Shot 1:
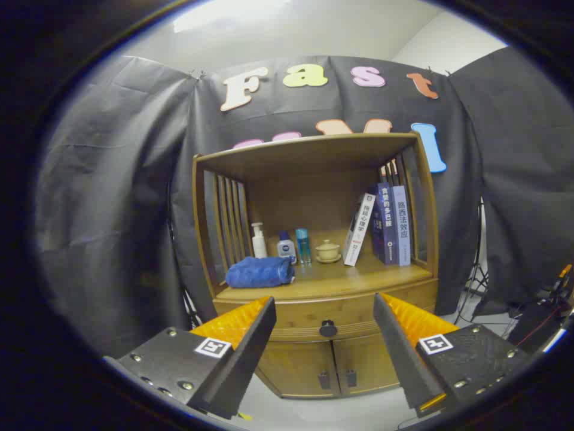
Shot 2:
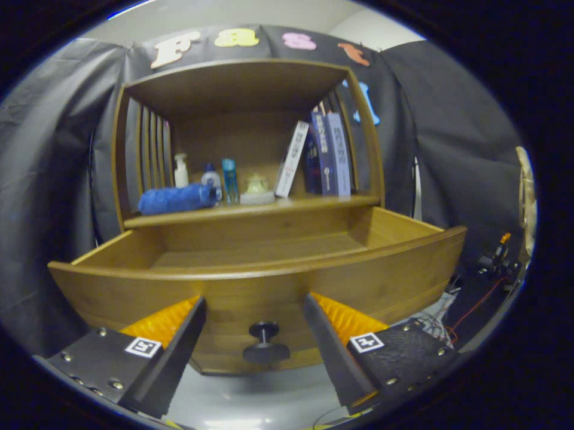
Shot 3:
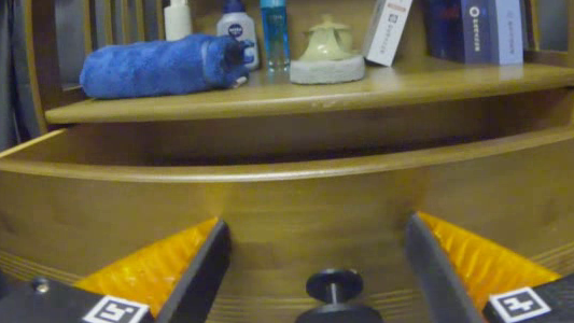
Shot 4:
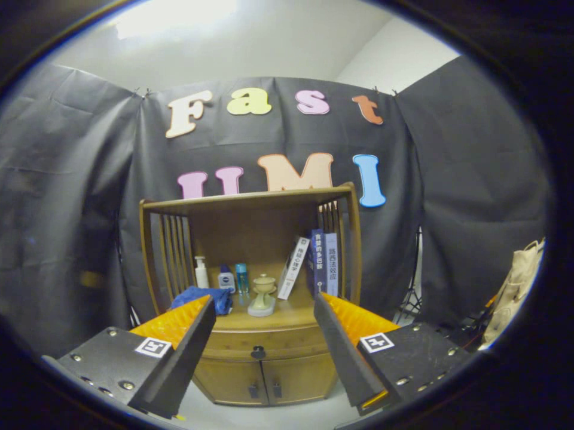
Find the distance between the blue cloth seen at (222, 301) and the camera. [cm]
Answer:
49.4 cm
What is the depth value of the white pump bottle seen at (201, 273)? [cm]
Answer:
66.0 cm
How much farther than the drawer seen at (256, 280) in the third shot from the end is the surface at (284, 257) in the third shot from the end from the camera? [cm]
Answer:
25.3 cm
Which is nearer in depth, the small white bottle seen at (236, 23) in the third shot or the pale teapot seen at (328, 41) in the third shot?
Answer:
The pale teapot
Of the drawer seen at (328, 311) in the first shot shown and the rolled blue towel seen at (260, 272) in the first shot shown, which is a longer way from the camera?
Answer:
The rolled blue towel
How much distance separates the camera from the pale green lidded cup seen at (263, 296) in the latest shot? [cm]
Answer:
53.1 cm
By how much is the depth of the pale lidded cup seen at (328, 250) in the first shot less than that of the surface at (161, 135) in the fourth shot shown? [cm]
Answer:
18.1 cm
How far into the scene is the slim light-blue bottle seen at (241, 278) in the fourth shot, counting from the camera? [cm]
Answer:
67.5 cm
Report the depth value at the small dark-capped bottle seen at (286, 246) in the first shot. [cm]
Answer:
68.2 cm
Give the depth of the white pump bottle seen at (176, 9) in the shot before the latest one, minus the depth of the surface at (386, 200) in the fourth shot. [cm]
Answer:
-44.1 cm
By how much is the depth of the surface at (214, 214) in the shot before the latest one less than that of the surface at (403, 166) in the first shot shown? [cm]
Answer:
31.2 cm
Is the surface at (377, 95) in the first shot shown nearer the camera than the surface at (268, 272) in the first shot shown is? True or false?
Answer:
False
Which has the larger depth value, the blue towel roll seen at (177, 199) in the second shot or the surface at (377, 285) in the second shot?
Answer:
The blue towel roll seen at (177, 199) in the second shot
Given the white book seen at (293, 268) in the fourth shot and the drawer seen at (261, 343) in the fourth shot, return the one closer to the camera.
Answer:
The drawer
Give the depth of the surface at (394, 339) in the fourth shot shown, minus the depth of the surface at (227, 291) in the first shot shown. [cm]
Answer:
-39.7 cm
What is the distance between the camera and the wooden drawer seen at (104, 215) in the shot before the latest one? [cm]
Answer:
16.8 cm
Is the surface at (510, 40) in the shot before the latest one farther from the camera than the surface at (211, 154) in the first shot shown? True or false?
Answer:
False
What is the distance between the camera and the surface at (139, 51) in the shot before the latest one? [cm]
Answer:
32.8 cm
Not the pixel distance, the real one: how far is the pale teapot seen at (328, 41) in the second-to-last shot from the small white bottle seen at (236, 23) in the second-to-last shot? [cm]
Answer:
23.8 cm
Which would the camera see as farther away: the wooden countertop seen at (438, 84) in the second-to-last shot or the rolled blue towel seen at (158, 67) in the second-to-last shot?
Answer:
The rolled blue towel
